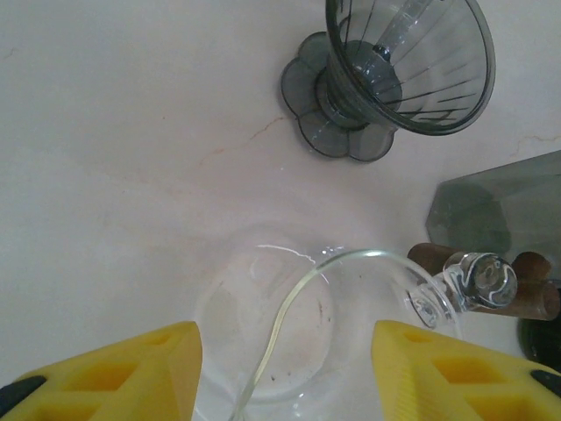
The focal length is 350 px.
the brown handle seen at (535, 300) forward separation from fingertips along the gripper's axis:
5.8 cm
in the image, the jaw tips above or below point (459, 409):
above
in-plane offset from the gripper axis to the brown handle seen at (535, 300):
right 11.8 cm, down 3.6 cm
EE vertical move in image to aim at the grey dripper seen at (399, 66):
up
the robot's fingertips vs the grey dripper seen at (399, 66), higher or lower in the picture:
lower
